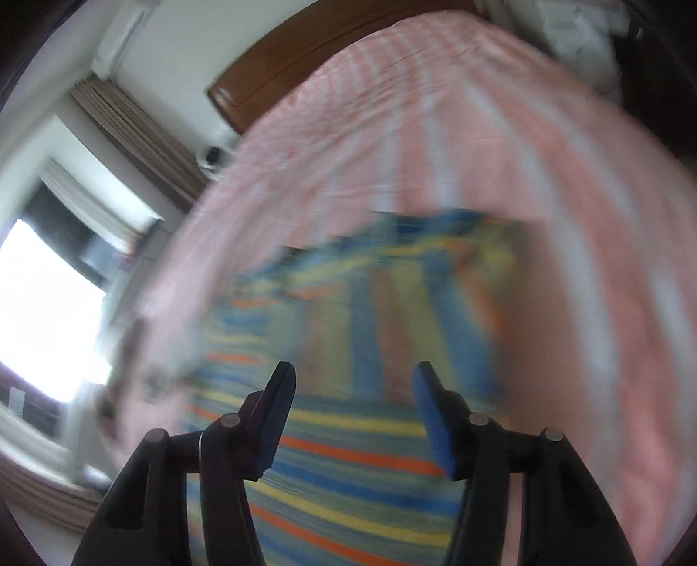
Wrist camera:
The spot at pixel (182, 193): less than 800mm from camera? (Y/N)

N

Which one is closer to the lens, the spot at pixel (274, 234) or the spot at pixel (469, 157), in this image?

the spot at pixel (469, 157)

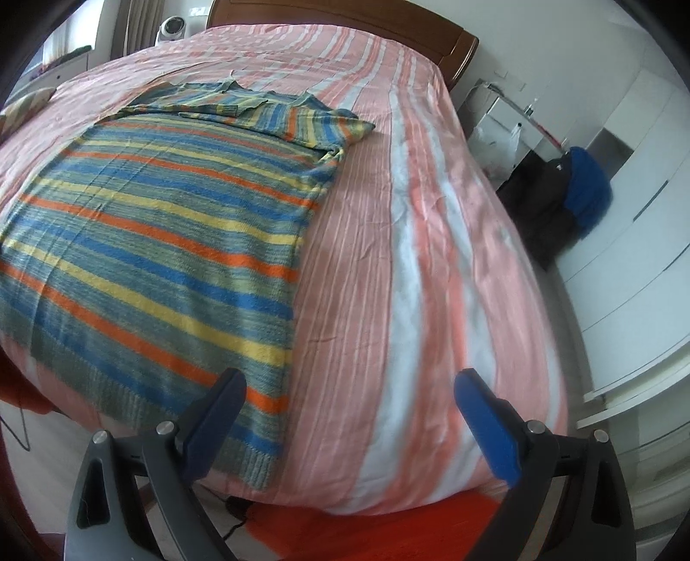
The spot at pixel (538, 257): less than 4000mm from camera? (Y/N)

Y

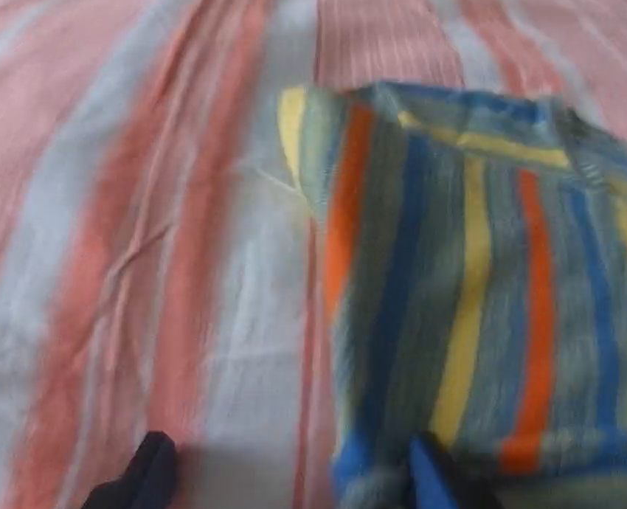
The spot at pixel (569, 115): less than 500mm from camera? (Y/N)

Y

